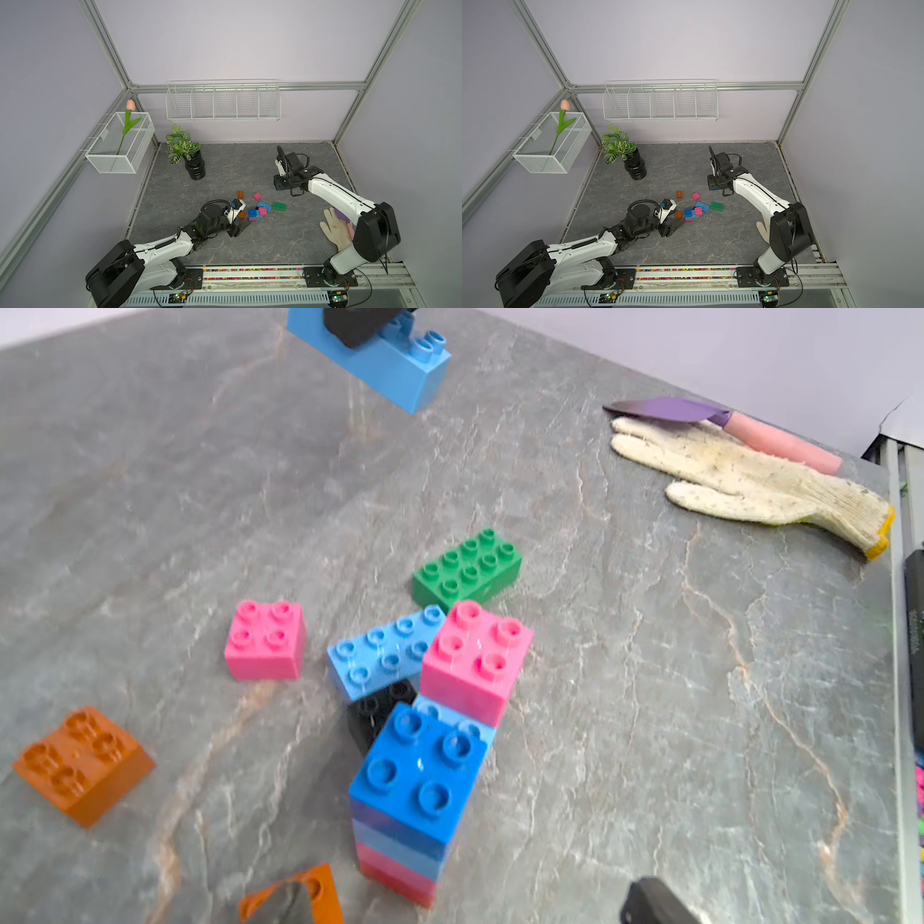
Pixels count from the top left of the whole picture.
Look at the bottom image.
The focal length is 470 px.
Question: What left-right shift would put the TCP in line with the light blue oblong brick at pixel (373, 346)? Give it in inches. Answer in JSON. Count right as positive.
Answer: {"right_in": -1.3}

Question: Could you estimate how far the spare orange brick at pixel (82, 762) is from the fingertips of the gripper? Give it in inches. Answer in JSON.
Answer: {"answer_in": 6.9}

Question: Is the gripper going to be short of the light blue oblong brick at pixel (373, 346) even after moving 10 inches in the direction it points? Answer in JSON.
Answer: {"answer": false}

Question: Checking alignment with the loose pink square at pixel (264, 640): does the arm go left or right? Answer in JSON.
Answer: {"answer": "left"}

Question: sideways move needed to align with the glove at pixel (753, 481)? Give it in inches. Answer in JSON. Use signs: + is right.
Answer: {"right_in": 9.9}

